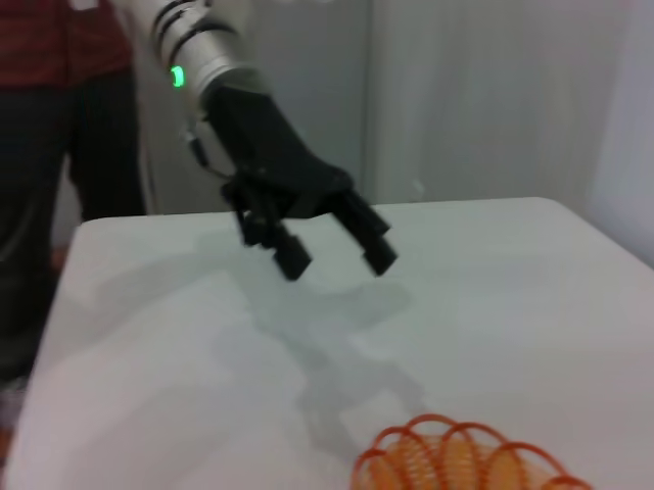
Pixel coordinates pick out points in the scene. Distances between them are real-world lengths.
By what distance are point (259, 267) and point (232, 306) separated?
76 mm

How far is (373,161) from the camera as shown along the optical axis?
2.010m

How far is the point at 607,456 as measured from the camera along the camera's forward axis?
0.436 m

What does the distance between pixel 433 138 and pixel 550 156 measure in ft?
1.724

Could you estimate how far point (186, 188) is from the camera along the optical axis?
1962mm

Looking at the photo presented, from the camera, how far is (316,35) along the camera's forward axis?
1822 millimetres

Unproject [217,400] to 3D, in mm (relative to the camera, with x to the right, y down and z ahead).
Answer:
(-86, 114, 459)

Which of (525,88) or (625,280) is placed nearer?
(625,280)

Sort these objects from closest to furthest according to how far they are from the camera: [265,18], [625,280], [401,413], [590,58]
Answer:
[401,413]
[625,280]
[590,58]
[265,18]

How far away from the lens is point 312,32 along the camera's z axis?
1815 mm

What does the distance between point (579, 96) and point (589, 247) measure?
0.259m

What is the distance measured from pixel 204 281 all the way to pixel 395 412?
0.797 ft

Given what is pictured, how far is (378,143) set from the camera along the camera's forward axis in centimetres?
194.2

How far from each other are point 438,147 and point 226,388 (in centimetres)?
108.2

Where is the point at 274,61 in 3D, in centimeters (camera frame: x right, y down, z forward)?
(-17.4, -54.4, 182.2)

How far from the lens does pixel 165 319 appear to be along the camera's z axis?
0.546m

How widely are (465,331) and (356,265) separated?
14.4 cm

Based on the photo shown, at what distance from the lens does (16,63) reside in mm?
1009

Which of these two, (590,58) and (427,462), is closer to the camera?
(427,462)

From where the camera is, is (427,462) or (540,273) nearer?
(427,462)

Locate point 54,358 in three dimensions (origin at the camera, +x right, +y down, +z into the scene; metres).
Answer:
(-0.219, 0.088, 0.490)

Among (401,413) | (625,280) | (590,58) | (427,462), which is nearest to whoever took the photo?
(427,462)

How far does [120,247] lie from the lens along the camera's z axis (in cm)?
65.7
